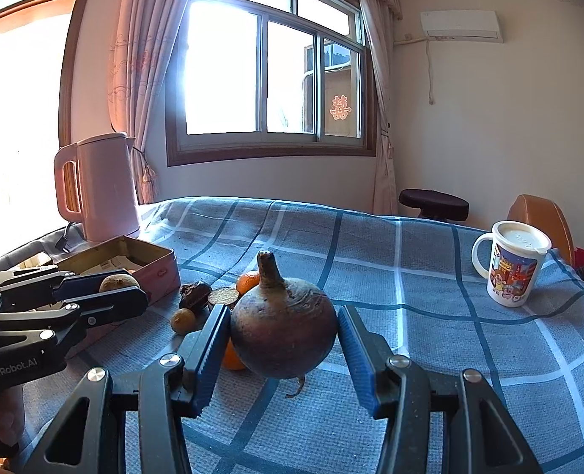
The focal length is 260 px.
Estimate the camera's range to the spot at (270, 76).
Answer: 148 centimetres.
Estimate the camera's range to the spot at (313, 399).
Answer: 17 centimetres.
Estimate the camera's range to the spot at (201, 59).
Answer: 114 centimetres.
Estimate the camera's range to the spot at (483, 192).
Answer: 183 centimetres.
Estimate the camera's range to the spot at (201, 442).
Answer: 13 centimetres.
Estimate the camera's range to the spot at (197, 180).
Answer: 128 centimetres.
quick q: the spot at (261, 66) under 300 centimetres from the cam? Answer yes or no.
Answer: Yes.
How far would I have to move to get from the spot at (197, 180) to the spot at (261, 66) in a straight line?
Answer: 84 centimetres.
